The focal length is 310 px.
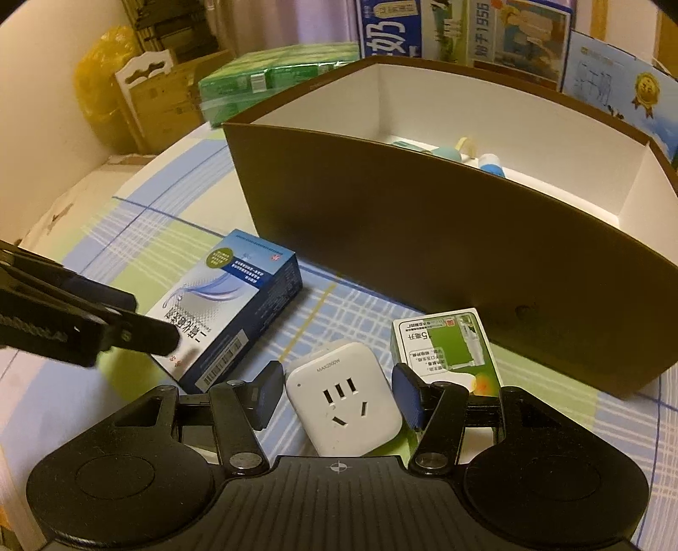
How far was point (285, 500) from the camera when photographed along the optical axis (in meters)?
0.046

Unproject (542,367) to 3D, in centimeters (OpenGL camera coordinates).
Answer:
(14.1, -5.1, -18.2)

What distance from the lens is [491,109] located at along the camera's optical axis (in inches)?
10.92

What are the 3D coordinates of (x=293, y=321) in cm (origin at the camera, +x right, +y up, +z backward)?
(-3.2, -2.0, -22.7)

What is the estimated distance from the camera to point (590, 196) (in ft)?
0.894

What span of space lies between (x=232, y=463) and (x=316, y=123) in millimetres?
286

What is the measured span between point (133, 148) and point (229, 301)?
4.696 feet

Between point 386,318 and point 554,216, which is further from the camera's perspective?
point 386,318

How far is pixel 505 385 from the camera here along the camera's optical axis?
0.180 metres

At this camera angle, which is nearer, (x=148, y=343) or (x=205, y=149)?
(x=148, y=343)

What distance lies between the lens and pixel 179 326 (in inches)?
7.20

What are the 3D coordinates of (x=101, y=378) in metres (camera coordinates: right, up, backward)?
(-0.199, -0.072, -0.206)

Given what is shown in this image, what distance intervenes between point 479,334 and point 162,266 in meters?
0.281

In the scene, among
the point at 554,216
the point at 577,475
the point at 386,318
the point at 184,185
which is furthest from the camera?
the point at 184,185

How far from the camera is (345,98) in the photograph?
28.4 cm

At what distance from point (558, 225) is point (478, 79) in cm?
25.3

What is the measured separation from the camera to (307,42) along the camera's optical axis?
1.139 m

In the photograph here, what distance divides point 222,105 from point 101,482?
1.767ft

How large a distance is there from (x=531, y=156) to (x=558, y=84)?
0.364 ft

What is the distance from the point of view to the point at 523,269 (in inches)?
5.64

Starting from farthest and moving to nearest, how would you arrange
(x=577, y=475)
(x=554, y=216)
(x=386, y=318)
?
1. (x=386, y=318)
2. (x=554, y=216)
3. (x=577, y=475)

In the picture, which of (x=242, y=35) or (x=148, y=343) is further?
(x=242, y=35)

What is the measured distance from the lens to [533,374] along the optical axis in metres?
0.180
